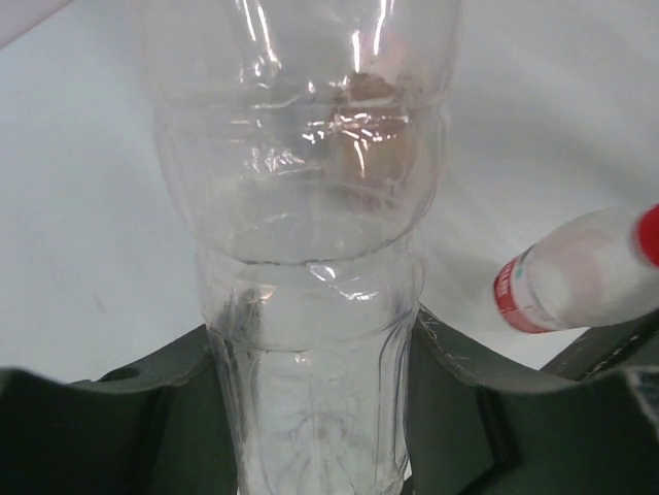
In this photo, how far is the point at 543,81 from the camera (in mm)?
425

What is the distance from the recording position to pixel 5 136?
0.490m

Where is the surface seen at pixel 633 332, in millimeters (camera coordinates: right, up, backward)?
(267, -73, -354)

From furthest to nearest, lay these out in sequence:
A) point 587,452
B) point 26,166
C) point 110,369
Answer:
point 26,166
point 110,369
point 587,452

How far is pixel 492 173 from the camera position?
0.406 m

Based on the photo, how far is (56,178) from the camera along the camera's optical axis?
0.467m

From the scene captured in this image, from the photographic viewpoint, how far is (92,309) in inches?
16.53

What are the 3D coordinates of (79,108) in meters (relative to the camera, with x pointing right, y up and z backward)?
(-0.311, 0.174, -0.489)

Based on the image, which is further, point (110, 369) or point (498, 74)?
point (498, 74)

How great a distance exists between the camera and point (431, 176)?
1.348ft

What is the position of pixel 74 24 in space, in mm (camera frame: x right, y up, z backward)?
(-341, 298, -525)

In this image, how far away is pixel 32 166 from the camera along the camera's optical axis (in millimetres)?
475

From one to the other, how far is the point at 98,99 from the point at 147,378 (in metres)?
0.532

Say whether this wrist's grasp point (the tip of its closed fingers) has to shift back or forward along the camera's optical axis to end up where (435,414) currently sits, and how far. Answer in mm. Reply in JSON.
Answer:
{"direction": "back", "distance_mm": 57}

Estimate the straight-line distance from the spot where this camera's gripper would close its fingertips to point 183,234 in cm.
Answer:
32.4

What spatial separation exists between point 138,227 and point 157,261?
47mm

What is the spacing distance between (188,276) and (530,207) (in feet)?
1.153

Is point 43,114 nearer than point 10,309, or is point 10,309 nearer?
point 10,309

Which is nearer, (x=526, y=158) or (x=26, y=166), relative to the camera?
(x=526, y=158)

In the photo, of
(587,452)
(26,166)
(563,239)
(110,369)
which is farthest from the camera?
(26,166)

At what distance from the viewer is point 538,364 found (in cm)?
35.7

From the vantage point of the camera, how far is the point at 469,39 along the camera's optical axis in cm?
44.9

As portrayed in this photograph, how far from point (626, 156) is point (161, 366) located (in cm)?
46.7

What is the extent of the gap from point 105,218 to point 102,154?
3.21 inches

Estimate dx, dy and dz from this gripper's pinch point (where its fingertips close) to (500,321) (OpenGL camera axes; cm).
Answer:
(15.7, -4.7, -22.0)

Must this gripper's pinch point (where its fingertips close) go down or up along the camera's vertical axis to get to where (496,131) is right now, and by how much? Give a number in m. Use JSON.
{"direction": "up", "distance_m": 0.142}

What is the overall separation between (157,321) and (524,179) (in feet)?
1.306
